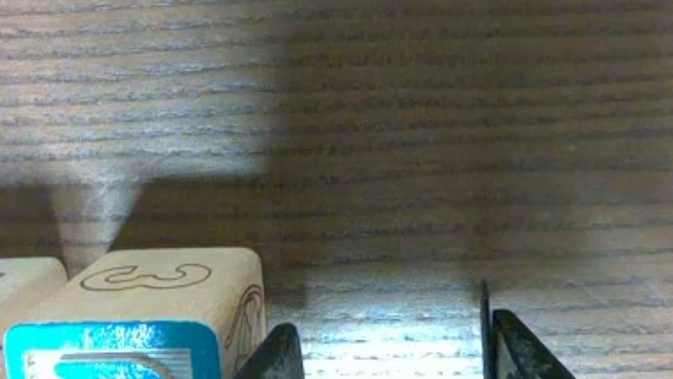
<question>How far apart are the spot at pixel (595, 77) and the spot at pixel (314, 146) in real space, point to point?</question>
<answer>Roughly 5.1 cm</answer>
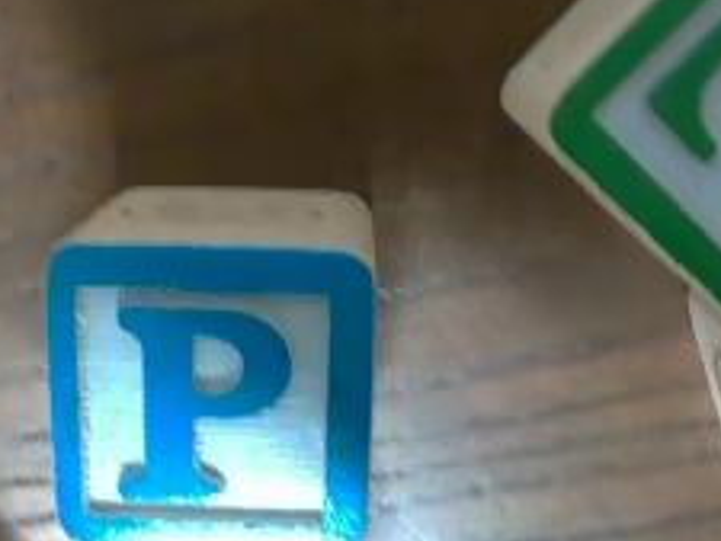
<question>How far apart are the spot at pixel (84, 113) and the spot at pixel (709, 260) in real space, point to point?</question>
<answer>Roughly 6.9 cm</answer>
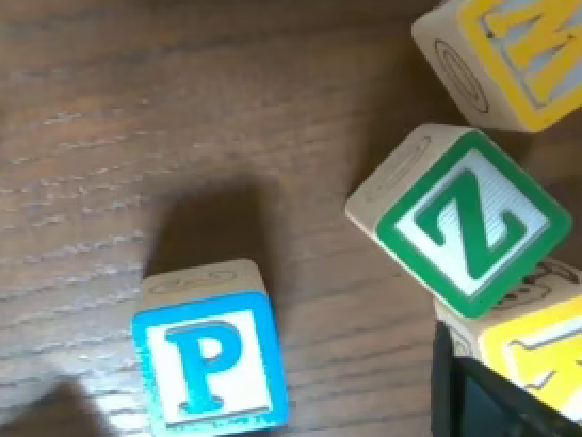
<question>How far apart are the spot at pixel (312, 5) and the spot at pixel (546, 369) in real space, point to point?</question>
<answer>Roughly 9.5 cm</answer>
